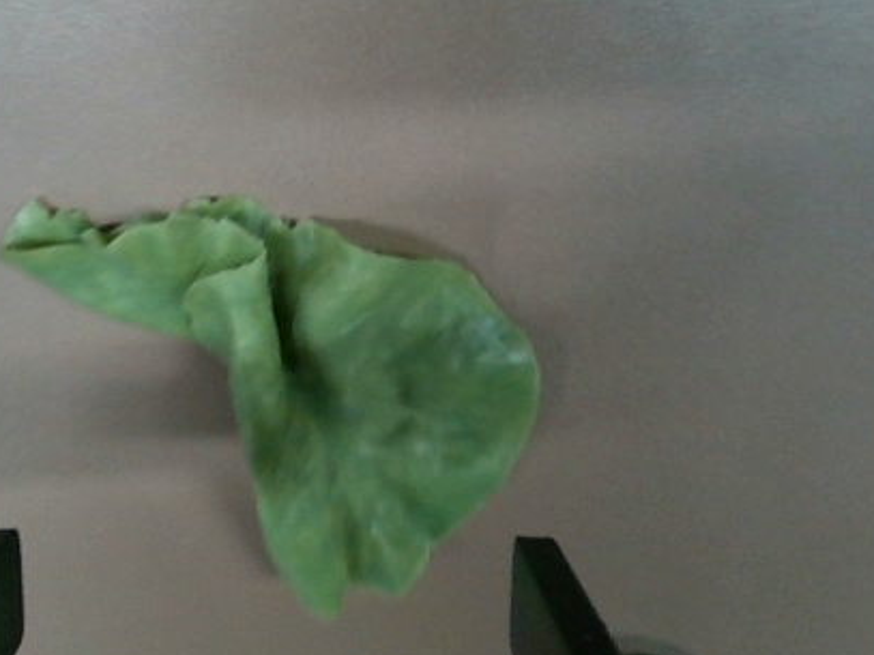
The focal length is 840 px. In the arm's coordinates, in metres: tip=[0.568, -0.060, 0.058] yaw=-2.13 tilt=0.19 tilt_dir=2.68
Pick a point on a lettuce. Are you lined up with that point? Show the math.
Lettuce: pixel (383, 381)
Spot straight below the gripper: (276, 442)
Offset right in the picture: about 0.029 m
Offset up in the picture: about 0.014 m
Picture right, in the arm's axes = (cos(yaw), sin(yaw)) = (cos(-2.13), sin(-2.13)) = (-0.531, -0.848)
Picture up, in the arm's axes = (-sin(yaw), cos(yaw)) = (0.848, -0.531)
Move = offset right * picture right + offset up * picture up = 0.029 * (-0.531, -0.848) + 0.014 * (0.848, -0.531) = (-0.004, -0.032) m
Goal = tip + move = (0.568, -0.060) + (-0.004, -0.032) = (0.564, -0.092) m
Length of the move = sqrt((-0.004)^2 + (-0.032)^2) = 0.032 m
Lined up (within 0.02 m)? 0.032 >= 0.02, so no
